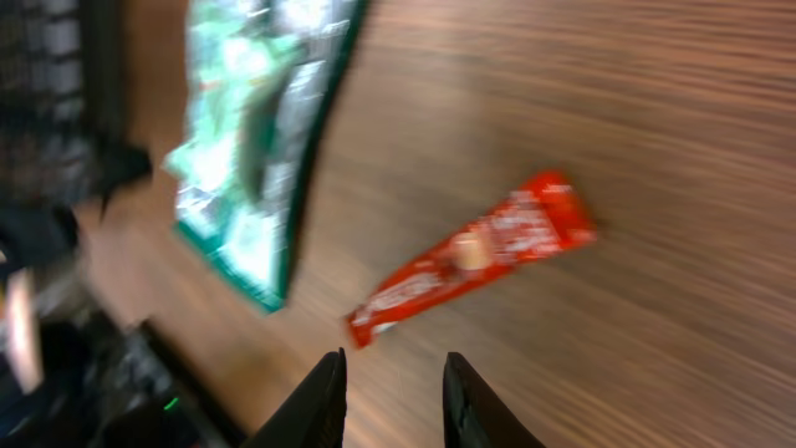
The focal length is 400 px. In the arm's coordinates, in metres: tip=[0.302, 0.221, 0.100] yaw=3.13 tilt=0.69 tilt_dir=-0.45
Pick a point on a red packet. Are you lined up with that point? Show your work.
Red packet: pixel (479, 255)
Spot straight below the gripper: (541, 269)
Gap right in the picture ≈ -0.026 m
Gap up in the picture ≈ 0.004 m
Picture right, in the arm's axes = (cos(yaw), sin(yaw)) = (cos(3.13), sin(3.13)) = (-1.000, 0.012)
Picture up, in the arm's axes = (-sin(yaw), cos(yaw)) = (-0.012, -1.000)
Move = gap right × picture right + gap up × picture up = -0.026 × (-1.000, 0.012) + 0.004 × (-0.012, -1.000) = (0.026, -0.004) m
Goal = tip + move = (0.302, 0.221) + (0.026, -0.004) = (0.328, 0.217) m
Length of the move = √(0.026² + (-0.004)²) = 0.026 m
Lined up (within 0.02 m)? 0.026 ≥ 0.02, so no
